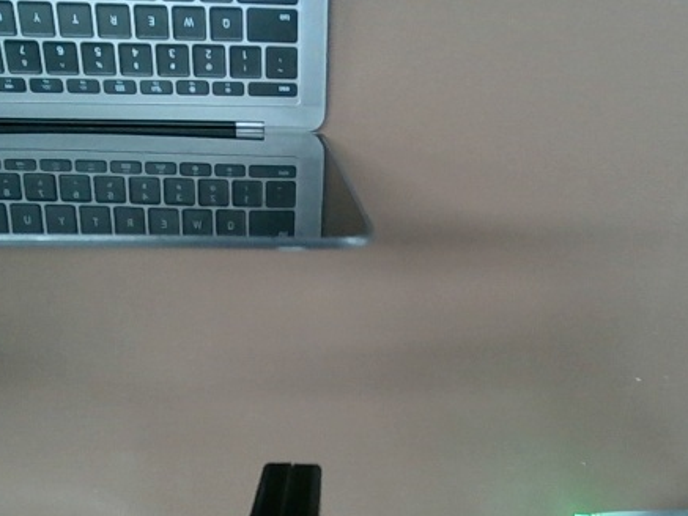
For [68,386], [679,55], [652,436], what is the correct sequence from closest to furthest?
1. [679,55]
2. [68,386]
3. [652,436]

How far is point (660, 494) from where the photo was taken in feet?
1.552

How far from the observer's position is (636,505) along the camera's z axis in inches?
18.68

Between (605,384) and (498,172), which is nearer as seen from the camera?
(498,172)

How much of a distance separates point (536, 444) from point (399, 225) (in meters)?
0.202

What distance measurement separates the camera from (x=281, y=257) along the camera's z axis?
0.374m

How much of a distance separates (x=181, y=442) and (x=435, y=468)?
0.183 metres

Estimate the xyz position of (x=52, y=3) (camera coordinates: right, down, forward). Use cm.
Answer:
(-14.7, -12.8, 30.6)

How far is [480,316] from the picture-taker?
1.317ft

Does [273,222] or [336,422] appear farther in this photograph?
[336,422]

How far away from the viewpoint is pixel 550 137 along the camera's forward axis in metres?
0.366

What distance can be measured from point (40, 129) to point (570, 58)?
29.8 centimetres

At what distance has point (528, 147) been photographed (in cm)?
36.6

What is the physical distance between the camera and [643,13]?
0.347 metres

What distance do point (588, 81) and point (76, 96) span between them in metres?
0.285

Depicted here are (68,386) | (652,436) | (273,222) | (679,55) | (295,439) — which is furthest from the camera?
(652,436)

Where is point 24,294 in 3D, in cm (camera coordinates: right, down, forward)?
(-19.4, 2.3, 36.5)

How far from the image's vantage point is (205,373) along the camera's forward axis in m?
0.396

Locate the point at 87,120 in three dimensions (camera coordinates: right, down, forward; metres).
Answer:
(-0.139, -0.074, 0.329)

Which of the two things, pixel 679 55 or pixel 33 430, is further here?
pixel 33 430

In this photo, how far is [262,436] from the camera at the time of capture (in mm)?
417

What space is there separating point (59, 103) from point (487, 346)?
29.9 centimetres

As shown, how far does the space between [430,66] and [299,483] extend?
0.866 ft
